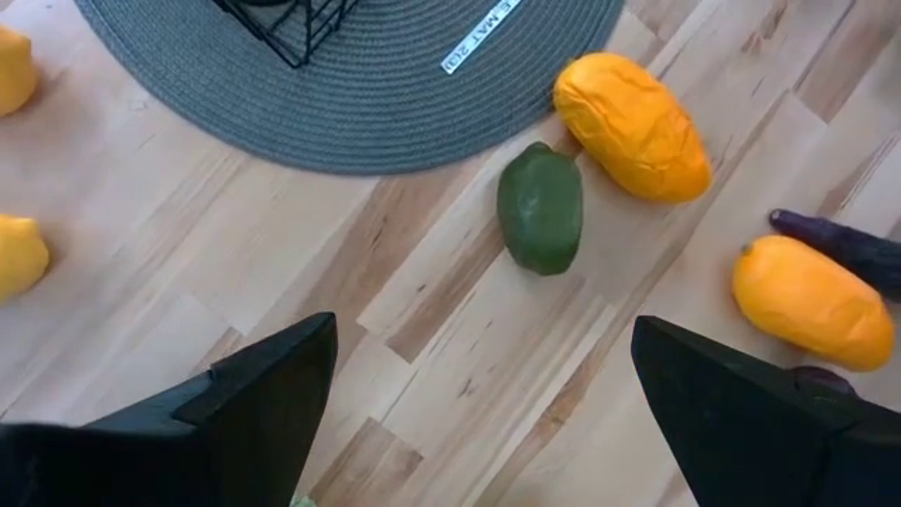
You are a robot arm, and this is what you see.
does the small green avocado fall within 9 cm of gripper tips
No
